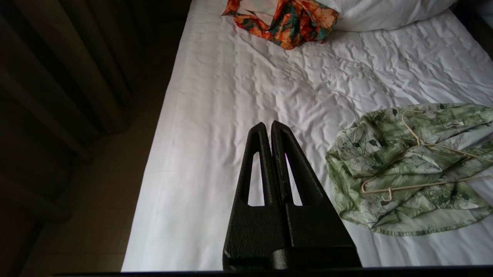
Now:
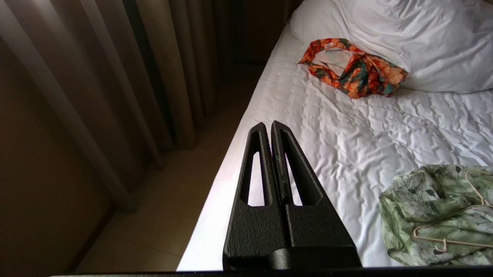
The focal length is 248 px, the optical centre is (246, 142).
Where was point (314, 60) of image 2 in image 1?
[239, 10]
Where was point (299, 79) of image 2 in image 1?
[226, 34]
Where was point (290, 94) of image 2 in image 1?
[218, 53]
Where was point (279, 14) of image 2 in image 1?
out of view
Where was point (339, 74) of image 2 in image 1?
[268, 23]
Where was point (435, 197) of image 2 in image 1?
[378, 147]
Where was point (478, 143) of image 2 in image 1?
[409, 81]
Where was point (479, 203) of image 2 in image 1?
[415, 144]
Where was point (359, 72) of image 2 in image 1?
[290, 18]
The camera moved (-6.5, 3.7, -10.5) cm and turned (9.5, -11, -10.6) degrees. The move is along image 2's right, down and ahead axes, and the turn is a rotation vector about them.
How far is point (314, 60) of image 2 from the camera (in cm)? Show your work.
In image 1: (239, 10)
Lens distortion: small
With the camera's turn undone = (239, 10) rotated by (-9.5, 11, 10.6) degrees = (305, 62)
Disparity in x = 305 - 314 = -9 px, too small to triangulate
Depth ≈ 117.0 cm
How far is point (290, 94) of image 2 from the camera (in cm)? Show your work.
In image 1: (218, 53)
Lens distortion: small
With the camera's turn undone = (218, 53) rotated by (-9.5, 11, 10.6) degrees = (278, 98)
Disparity in x = 278 - 290 = -12 px
Pixels from centre = 278 - 246 = 32 px
Depth = (focal length * move right - pixels from centre * move ahead) / disparity = (248 * (-6.5) - 32 * (-10.5)) / (-12) = (-1612 - (-336)) / (-12) = -1276 / (-12) = 106.3 cm
